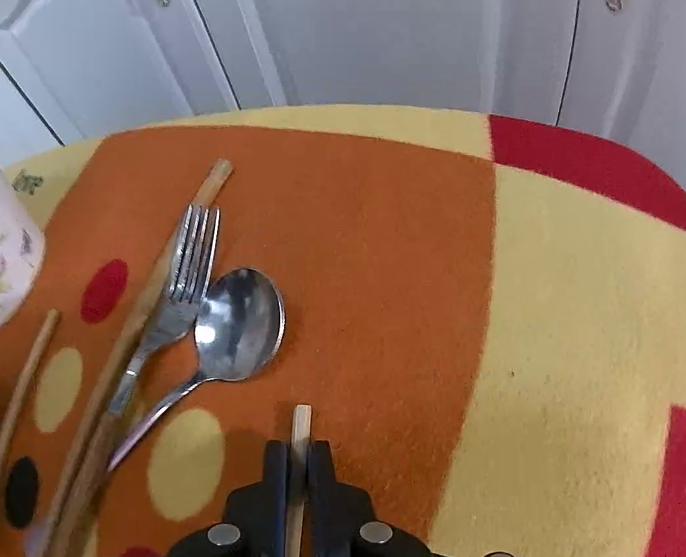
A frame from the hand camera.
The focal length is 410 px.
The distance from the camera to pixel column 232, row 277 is 14.2 centimeters.
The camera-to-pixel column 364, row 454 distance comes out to 12.1 centimeters.
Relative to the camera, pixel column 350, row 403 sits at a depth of 13.1 centimeters.
